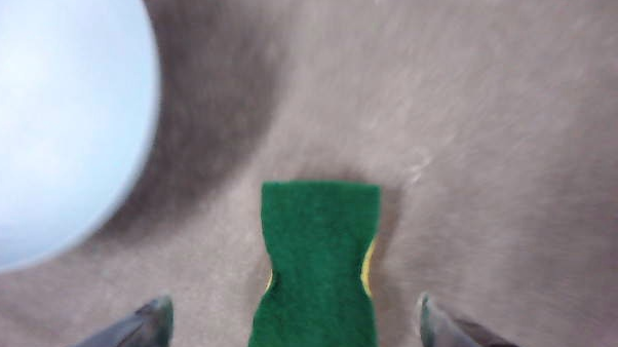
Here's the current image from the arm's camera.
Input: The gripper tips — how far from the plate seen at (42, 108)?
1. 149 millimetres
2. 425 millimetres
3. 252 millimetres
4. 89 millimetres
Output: 3
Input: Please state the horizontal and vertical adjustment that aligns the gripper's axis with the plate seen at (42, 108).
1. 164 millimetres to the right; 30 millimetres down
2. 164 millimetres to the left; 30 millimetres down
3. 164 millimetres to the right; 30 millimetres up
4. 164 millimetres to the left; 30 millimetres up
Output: 4
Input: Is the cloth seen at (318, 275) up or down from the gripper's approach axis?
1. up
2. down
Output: 2
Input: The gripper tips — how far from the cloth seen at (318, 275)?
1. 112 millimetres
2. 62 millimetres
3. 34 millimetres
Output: 1
